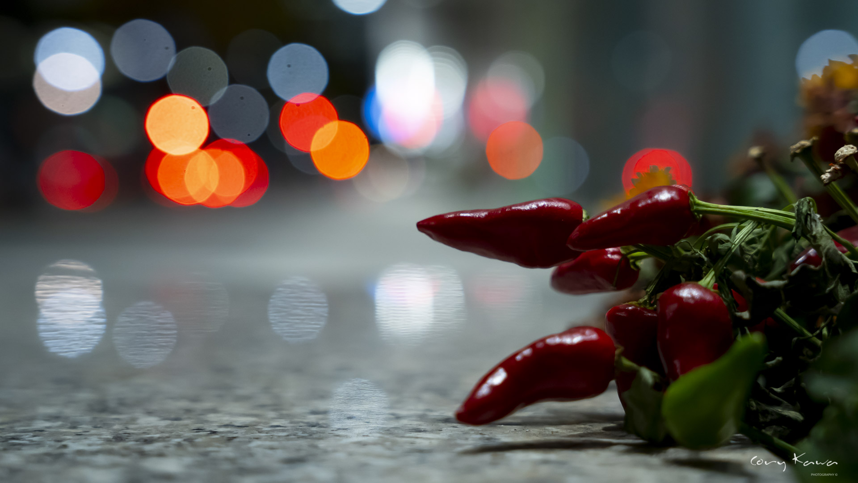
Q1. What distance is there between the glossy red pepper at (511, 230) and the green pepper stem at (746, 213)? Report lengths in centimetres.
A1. about 5.8 centimetres

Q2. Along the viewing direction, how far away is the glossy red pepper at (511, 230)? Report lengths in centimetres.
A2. about 28.4 centimetres

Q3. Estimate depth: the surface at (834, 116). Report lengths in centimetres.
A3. about 31.6 centimetres

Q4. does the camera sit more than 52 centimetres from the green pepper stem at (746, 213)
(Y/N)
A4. N

